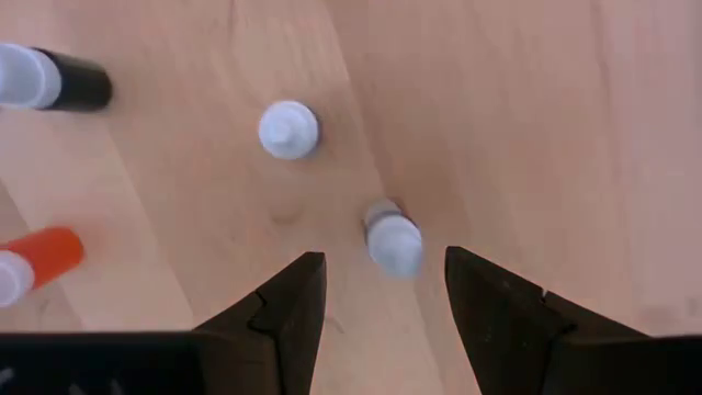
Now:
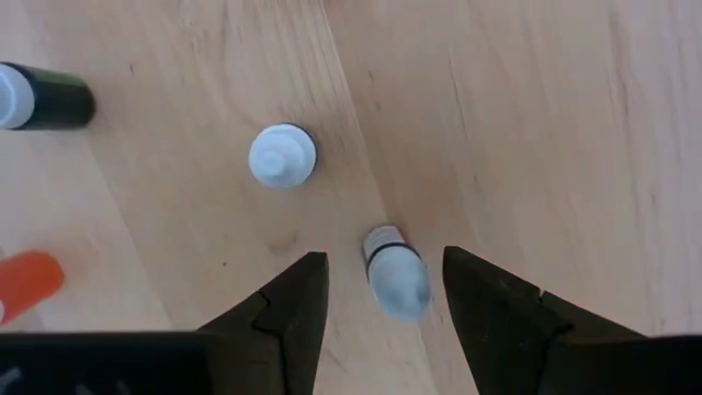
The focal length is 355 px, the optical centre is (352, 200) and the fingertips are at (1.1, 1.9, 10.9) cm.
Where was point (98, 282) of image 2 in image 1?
[116, 256]
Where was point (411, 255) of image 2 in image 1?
[408, 223]
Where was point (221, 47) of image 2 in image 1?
[229, 34]
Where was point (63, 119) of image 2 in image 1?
[84, 101]
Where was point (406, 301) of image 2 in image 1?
[402, 261]
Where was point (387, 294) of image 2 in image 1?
[385, 255]
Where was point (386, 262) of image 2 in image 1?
[384, 228]
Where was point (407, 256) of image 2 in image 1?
[404, 223]
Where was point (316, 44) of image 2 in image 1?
[317, 30]
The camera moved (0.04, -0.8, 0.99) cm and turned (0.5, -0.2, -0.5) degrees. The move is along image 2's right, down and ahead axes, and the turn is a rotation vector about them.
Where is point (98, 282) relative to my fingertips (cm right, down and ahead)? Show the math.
Same point in image 1: (116, 256)
Lens distortion: small
Corrected for the turn = (116, 256) rotated by (-0.5, 0.2, 0.5) degrees = (117, 257)
Disparity in y = 257 − 282 = -25 px
Pixels from centre = 257 − 200 = 57 px
Depth = (focal length × move down − pixels from centre × move ahead) ÷ disparity = (355 × (-0.8) − 57 × 0.99) ÷ (-25) = (-284 − 56.43) ÷ (-25) = -340.43 ÷ (-25) = 13.6 cm
Right of the camera ≈ -9.9 cm
Down from the camera ≈ 3.2 cm
Offset = (right, down, depth) − fingertips = (-9.9, 3.2, 13.6) − (1.1, 1.9, 10.9) = (-11.0, 1.3, 2.7) cm
Between the fingers? no
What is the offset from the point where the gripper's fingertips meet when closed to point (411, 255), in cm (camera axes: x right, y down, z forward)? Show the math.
Same point in image 1: (408, 223)
Lens distortion: small
Corrected for the turn = (408, 223) rotated by (-0.5, 0.2, 0.5) degrees = (409, 227)
Disparity in y = 227 − 255 = -28 px
Pixels from centre = 227 − 200 = 27 px
Depth = (focal length × move down − pixels from centre × move ahead) ÷ disparity = (355 × (-0.8) − 27 × 0.99) ÷ (-28) = (-284 − 26.73) ÷ (-28) = -310.73 ÷ (-28) = 11.1 cm
Right of the camera = (x − centre x) × depth ÷ focal length = (411 − 352) × 11.1 ÷ 355 = 1.8 cm
Down from the camera = (y − centre y) × depth ÷ focal length = (255 − 200) × 11.1 ÷ 355 = 1.7 cm
Offset = (right, down, depth) − fingertips = (1.8, 1.7, 11.1) − (1.1, 1.9, 10.9) = (0.7, -0.2, 0.2) cm
Between the fingers? yes
